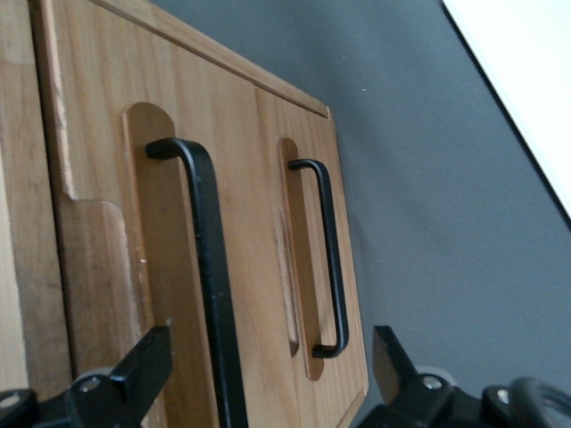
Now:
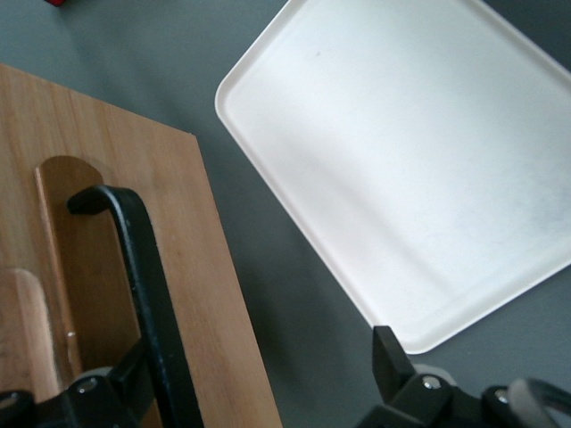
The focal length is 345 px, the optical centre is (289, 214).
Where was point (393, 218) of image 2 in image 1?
out of view
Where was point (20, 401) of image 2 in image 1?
on the gripper
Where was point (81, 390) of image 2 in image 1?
on the gripper
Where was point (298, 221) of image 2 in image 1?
[529, 145]
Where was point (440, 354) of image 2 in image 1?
out of view
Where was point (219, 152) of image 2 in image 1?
[429, 44]
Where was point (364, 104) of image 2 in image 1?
out of view
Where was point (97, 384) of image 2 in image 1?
on the gripper
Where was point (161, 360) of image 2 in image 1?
on the gripper
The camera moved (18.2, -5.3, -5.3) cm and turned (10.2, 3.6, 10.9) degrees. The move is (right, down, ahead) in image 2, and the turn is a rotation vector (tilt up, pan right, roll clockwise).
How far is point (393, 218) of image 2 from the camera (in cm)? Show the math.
Same point in image 1: out of view, so can't triangulate
Estimated depth ≈ 34.9 cm
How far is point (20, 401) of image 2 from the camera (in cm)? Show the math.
Same point in image 1: it moves with the camera, so can't triangulate
Estimated depth ≈ 9.1 cm
